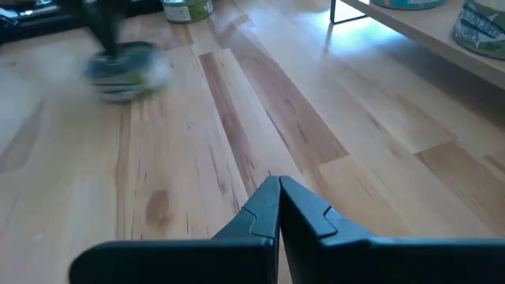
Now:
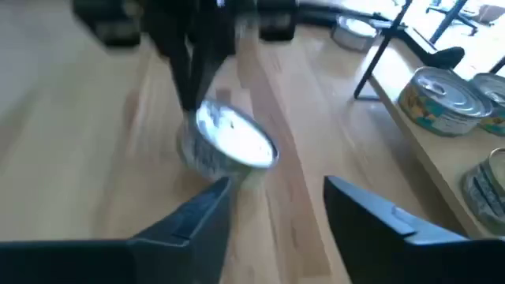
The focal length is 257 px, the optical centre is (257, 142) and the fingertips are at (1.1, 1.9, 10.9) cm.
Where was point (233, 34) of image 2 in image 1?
out of view
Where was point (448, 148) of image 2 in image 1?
[434, 18]
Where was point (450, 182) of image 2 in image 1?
[444, 38]
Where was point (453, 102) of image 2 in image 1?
out of view
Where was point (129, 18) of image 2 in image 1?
out of view
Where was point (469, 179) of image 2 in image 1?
[458, 24]
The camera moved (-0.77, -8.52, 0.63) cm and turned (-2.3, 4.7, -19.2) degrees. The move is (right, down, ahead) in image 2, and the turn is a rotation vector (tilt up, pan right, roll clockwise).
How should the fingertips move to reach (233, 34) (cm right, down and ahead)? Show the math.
Match in image 1: out of view, so can't triangulate
Depth ≈ 21.7 cm
Right of the camera = (x − centre x) × depth / focal length = (233 − 257) × 21.7 / 257 = -2.0 cm
Down from the camera = (y − centre y) × depth / focal length = (34 − 142) × 21.7 / 257 = -9.1 cm
Offset = (right, down, depth) − fingertips = (-2.0, -9.1, 21.7) − (1.1, 1.9, 10.9) = (-3.1, -11.0, 10.8) cm
If I closed now, would that point be between the fingertips? no
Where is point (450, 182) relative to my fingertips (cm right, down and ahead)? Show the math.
Match in image 1: (444, 38)
Lens distortion: small
With the camera's turn undone = (444, 38) rotated by (2.3, -4.7, 19.2) degrees = (439, 94)
Shift in y = 94 − 182 = -88 px
Pixels from centre = 94 − 142 = -48 px
Depth = (focal length × move down − pixels from centre × move ahead) / shift = (257 × (-8.52) − (-48) × 0.63) / (-88) = (-2189.64 − (-30.24)) / (-88) = -2159.4 / (-88) = 24.5 cm
Right of the camera ≈ 18.7 cm
Down from the camera ≈ 3.9 cm
Offset = (right, down, depth) − fingertips = (18.7, 3.9, 24.5) − (1.1, 1.9, 10.9) = (17.6, 2.0, 13.6) cm
If I closed now, would that point be between the fingertips? no
